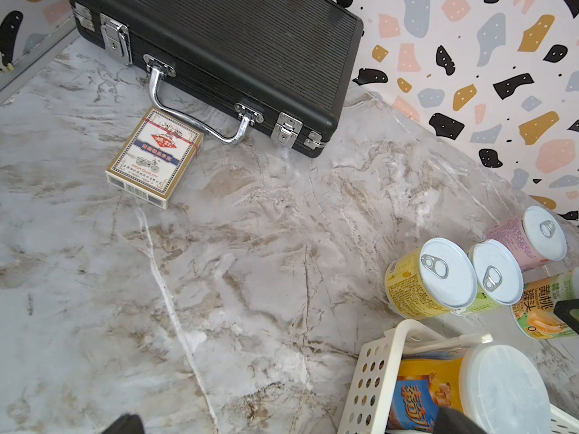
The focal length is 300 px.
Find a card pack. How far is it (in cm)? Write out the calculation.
Pixel: (153, 158)
Endpoints: (133, 193), (175, 119)
Span in the image = sqrt((175 - 133)**2 + (193 - 119)**2) = 85 px
True span ~ 8.9 cm
Depth = focal length * true span / span in the image = 300 * 8.9 / 85 = 31.4 cm
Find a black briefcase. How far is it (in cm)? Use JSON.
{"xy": [228, 45], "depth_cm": 32.3}
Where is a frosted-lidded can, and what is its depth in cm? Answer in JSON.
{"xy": [541, 307], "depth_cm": 38.7}
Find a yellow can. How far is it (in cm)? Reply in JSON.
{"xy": [430, 276], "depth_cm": 31.3}
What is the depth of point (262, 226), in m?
0.335
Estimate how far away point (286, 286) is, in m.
0.321
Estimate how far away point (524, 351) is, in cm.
40.6
